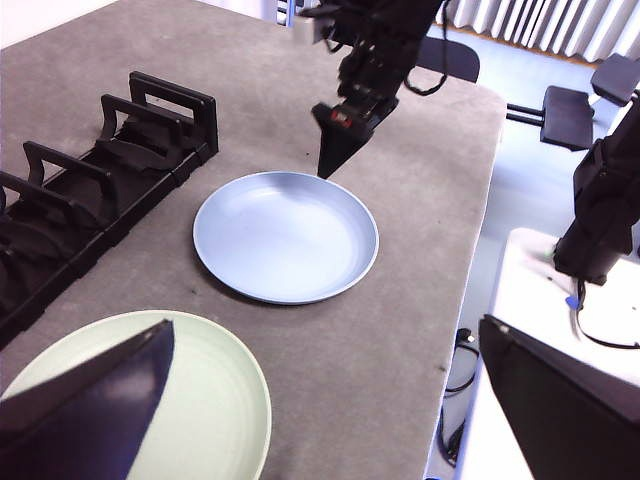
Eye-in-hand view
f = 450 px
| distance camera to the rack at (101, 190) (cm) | 46.0 |
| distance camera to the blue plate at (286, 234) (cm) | 52.0 |
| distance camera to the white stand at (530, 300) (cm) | 49.5 |
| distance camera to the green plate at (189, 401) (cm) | 37.3 |
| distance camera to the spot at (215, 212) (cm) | 51.9 |
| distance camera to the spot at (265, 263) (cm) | 48.6 |
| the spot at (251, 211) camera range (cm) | 53.9 |
